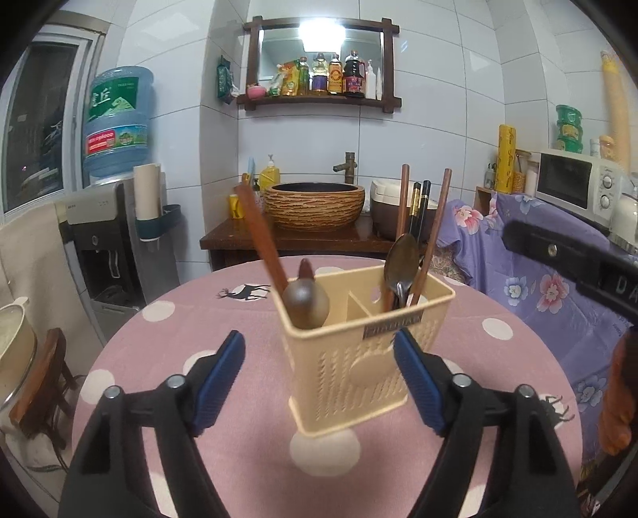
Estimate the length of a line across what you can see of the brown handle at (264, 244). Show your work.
True span: about 8.7 cm
Endpoints: (243, 184), (282, 295)
Span in the image = sqrt((282 - 243)^2 + (295 - 184)^2) = 118 px
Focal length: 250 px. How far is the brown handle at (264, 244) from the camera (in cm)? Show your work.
Depth = focal length * true span / span in the image = 250 * 8.7 / 118 = 18.4 cm
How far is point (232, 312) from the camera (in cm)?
40.7
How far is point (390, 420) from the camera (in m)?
0.226
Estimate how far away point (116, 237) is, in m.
0.542
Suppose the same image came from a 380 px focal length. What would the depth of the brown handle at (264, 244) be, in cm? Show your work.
Depth = focal length * true span / span in the image = 380 * 8.7 / 118 = 28.0 cm
